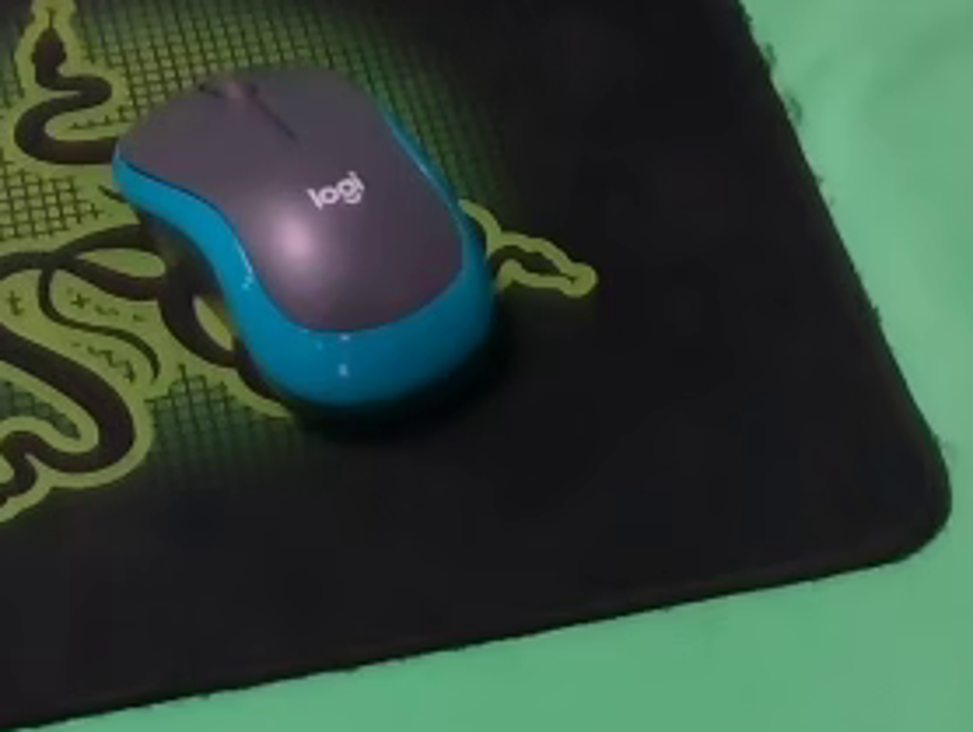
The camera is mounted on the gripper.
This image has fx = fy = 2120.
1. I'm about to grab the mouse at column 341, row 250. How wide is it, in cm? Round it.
Approx. 5 cm.
